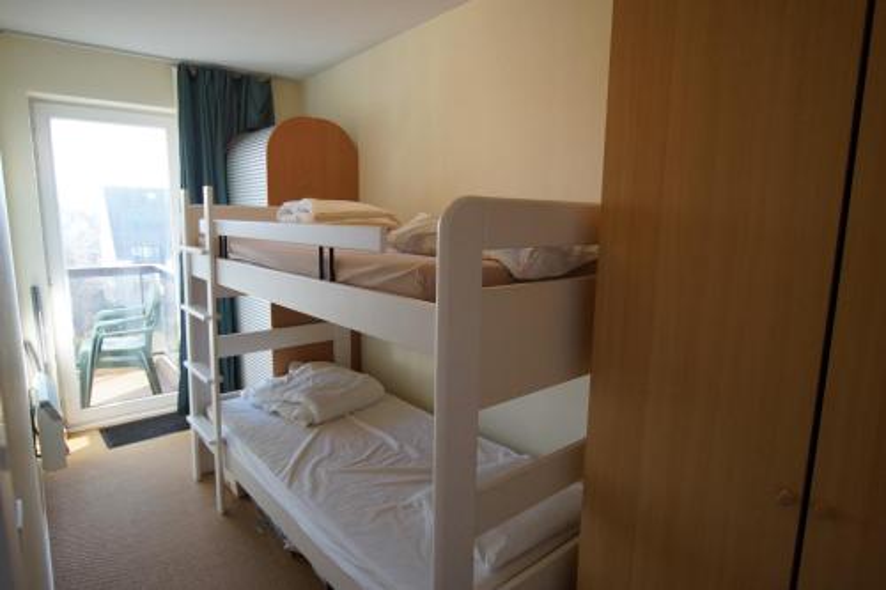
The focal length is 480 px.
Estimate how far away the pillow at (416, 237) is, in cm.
167.1
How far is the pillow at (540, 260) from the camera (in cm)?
124.3
